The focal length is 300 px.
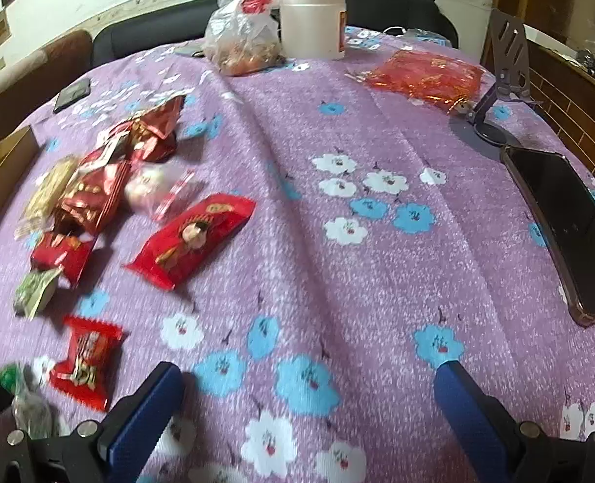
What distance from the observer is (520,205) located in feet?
0.553

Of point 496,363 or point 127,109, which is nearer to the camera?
point 496,363

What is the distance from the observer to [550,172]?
17.7 centimetres

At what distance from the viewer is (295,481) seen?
72 millimetres

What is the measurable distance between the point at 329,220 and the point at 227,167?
74mm

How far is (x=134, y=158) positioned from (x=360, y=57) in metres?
0.327

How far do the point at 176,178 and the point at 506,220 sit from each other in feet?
0.689

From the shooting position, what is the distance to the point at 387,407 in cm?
9.7

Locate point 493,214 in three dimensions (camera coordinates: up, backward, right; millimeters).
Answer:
(21, -162, 124)

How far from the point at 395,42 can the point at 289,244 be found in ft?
1.628

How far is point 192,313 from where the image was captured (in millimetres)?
127

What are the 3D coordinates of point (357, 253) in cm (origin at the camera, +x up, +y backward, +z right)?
(-0.6, -14.5, 2.9)

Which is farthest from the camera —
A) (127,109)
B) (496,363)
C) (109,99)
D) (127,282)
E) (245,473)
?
(109,99)

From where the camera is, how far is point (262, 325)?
10.8 centimetres

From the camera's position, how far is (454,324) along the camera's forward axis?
0.118 metres

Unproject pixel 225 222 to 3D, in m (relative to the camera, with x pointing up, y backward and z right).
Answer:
(0.010, -0.146, -0.035)

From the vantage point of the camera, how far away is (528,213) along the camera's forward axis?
6.45 inches

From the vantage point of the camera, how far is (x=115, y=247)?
0.156 m

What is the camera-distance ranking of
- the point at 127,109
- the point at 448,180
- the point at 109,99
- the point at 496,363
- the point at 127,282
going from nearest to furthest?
1. the point at 496,363
2. the point at 127,282
3. the point at 448,180
4. the point at 127,109
5. the point at 109,99

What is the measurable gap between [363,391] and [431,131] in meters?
0.213

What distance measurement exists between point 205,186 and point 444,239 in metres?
0.146

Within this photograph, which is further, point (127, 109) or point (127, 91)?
point (127, 91)

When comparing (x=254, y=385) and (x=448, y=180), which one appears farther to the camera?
(x=448, y=180)
